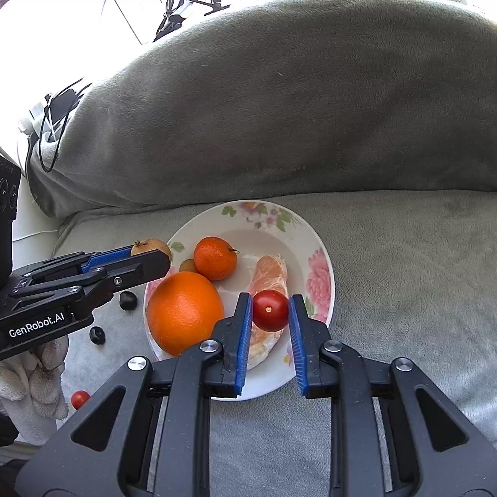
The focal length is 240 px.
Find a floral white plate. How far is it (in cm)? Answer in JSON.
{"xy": [259, 228], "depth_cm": 22.3}
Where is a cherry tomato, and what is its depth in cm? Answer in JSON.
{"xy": [269, 306], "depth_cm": 12.5}
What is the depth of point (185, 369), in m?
0.07
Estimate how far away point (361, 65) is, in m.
0.12
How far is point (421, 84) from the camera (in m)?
0.11
